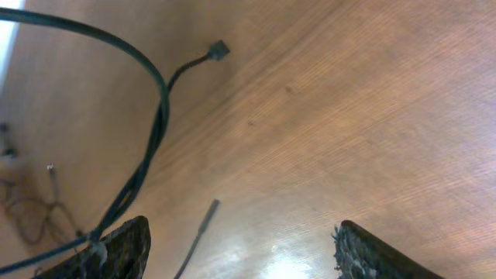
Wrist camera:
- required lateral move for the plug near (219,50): Left
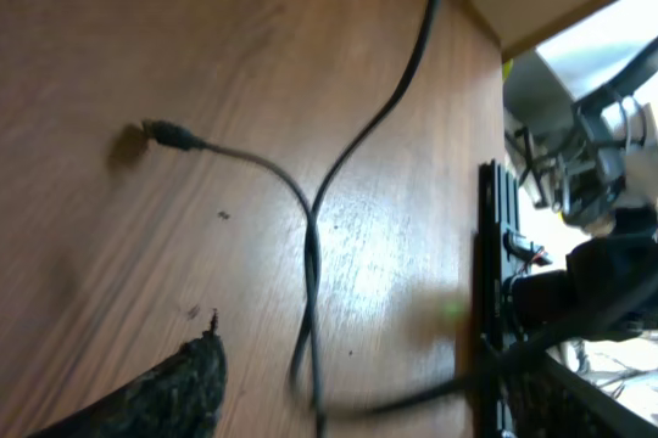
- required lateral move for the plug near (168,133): Left
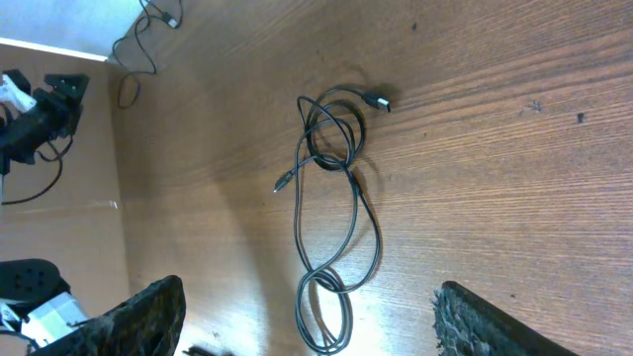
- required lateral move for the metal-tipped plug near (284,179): Left
